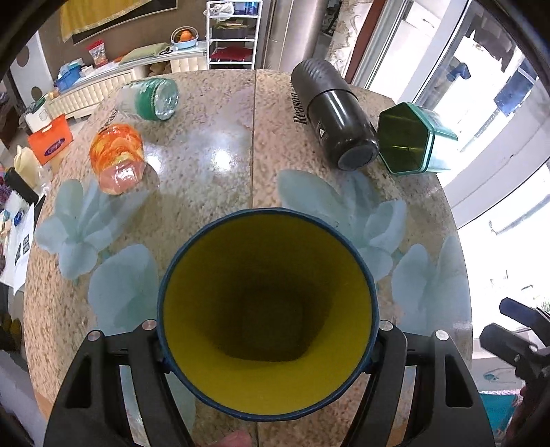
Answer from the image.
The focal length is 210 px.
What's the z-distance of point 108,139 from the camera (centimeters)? 15.7 centimetres
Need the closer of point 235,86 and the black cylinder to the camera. the black cylinder
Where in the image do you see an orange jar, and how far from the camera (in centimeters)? 117,158, 16.0 centimetres
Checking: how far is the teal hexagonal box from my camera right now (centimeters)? 21.3 centimetres
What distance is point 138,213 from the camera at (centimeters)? 20.0 centimetres
